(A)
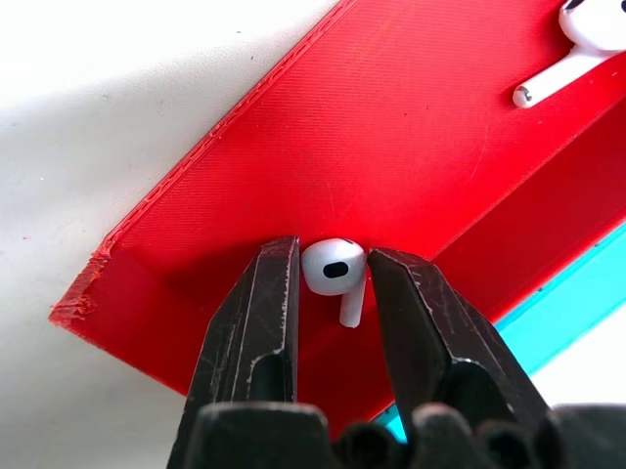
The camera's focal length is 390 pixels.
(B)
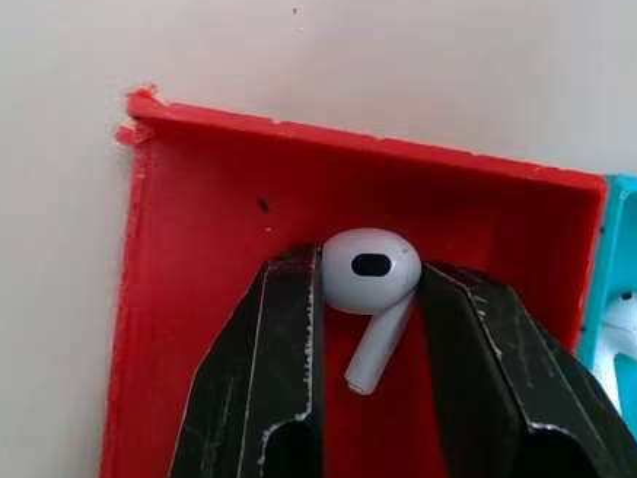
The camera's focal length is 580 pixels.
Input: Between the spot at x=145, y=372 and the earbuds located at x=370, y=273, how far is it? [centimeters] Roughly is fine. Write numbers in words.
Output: Five centimetres.
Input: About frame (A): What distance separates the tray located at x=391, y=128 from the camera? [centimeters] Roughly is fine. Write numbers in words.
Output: Ten centimetres.
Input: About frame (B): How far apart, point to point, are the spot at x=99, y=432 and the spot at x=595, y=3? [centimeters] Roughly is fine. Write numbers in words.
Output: Thirteen centimetres.
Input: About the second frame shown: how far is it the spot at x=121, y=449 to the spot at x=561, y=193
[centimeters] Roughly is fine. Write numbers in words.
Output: Nine centimetres.
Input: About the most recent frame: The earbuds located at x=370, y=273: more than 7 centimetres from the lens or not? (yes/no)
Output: Yes.
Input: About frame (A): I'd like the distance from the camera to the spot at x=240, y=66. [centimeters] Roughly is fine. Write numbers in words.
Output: Nine centimetres.
